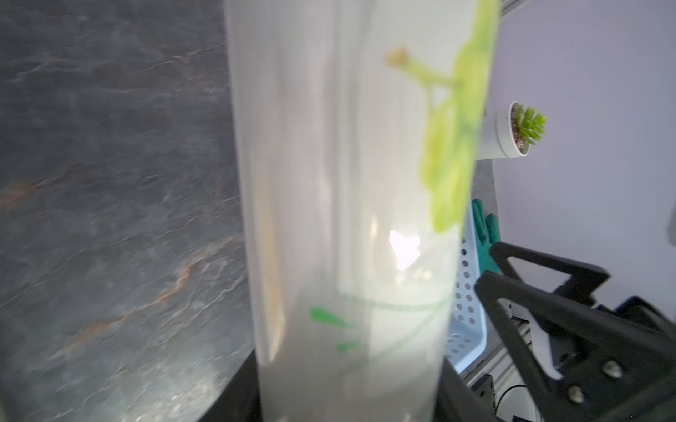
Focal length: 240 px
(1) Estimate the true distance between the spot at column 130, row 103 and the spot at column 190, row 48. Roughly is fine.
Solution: 72 millimetres
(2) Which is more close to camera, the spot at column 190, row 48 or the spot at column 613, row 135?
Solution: The spot at column 190, row 48
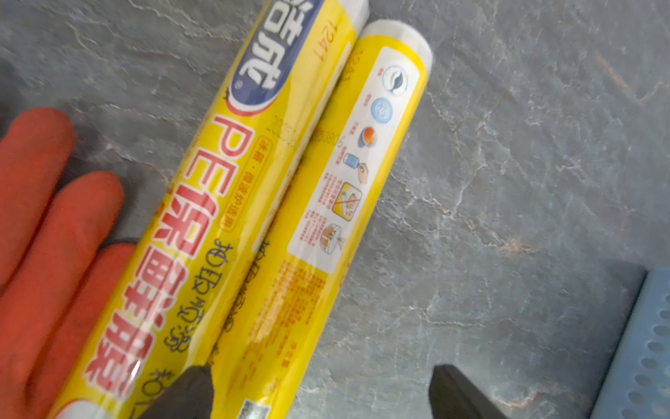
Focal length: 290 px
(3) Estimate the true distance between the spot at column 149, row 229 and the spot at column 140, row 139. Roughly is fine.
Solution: 49 millimetres
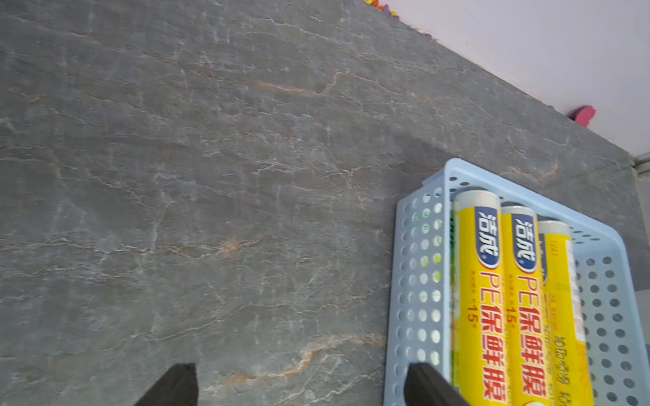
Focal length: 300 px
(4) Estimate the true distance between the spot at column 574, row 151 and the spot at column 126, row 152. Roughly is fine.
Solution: 666 millimetres
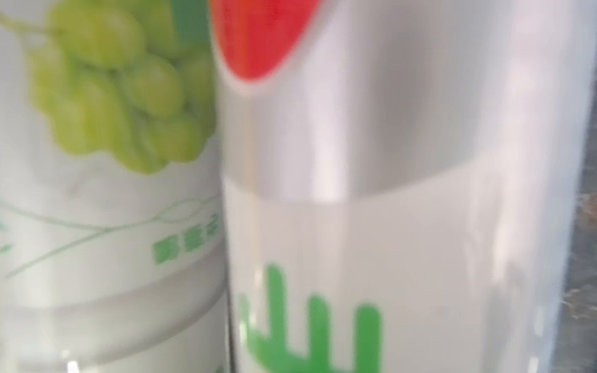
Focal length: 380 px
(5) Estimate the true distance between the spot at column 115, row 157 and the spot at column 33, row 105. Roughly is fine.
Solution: 15 millimetres
